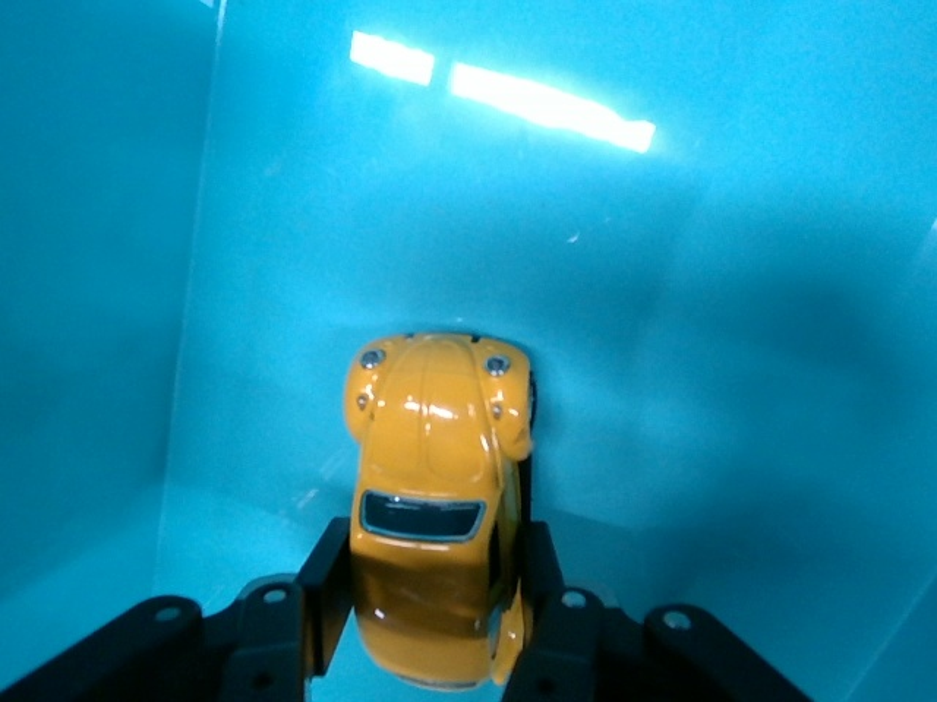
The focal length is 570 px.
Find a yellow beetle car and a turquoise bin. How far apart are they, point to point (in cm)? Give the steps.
Yellow beetle car: pixel (437, 402), depth ≈ 13.2 cm
Turquoise bin: pixel (675, 196), depth ≈ 13.5 cm
Offset across the image ≈ 7.5 cm
Depth offset = 13.5 − 13.2 = 0.3 cm
Straight-line distance = √(offset across the image² + depth offset²) = √(7.5² + 0.3²) = 7.5 cm
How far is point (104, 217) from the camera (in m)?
0.13
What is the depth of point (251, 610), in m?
0.11
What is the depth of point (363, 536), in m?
0.13
